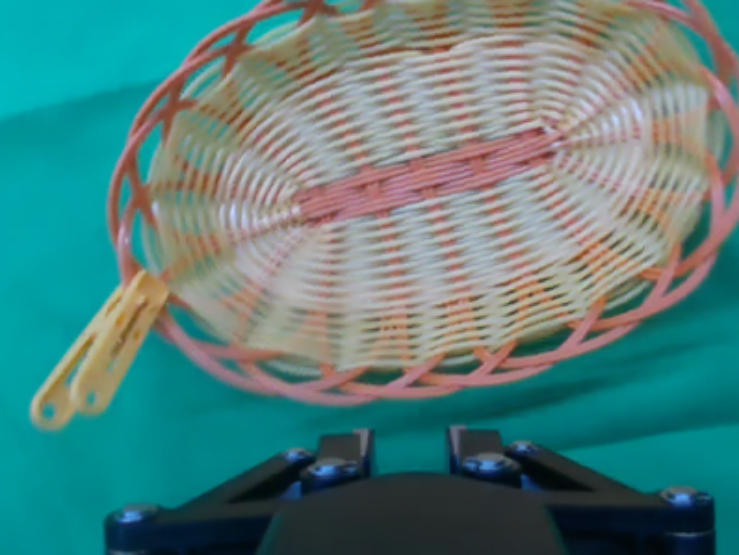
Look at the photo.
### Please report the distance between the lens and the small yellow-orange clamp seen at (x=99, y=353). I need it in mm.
Looks like 261 mm.

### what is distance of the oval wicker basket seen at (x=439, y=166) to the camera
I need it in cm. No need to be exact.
Maybe 31 cm.

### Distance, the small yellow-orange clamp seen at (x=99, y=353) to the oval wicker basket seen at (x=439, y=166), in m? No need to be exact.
Around 0.13 m.

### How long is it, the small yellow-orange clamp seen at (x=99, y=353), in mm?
That's around 57 mm.

